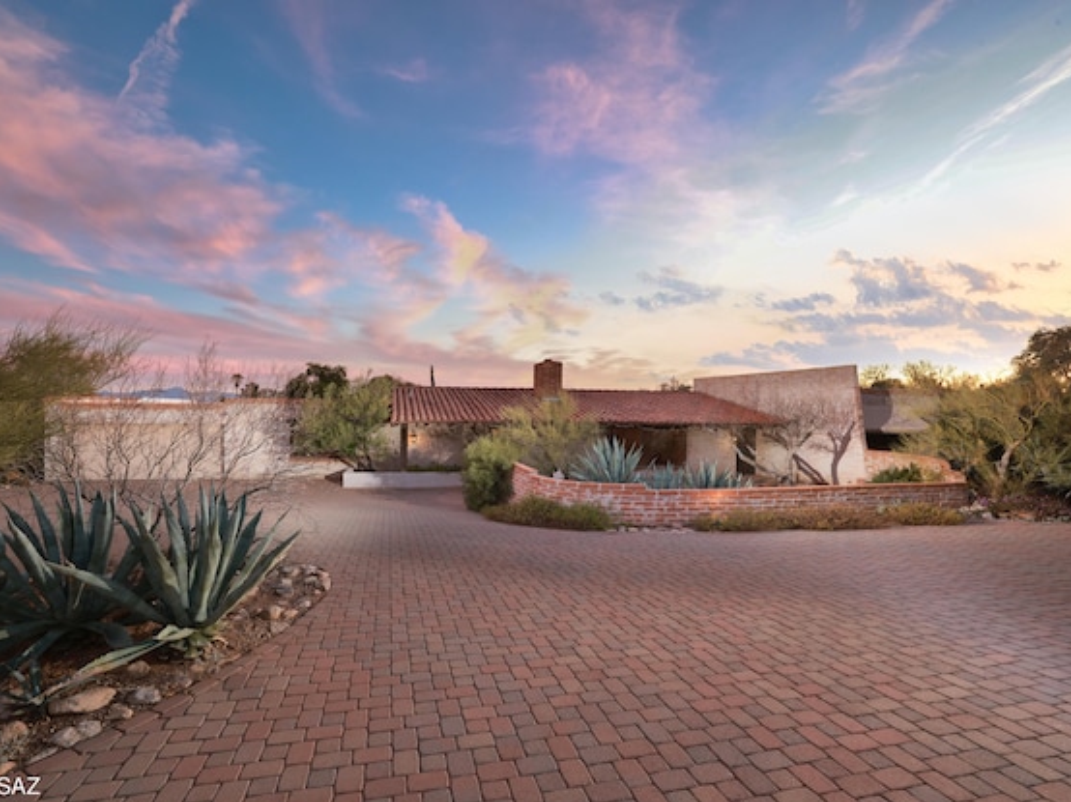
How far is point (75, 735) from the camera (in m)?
2.96
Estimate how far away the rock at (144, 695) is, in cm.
334.4
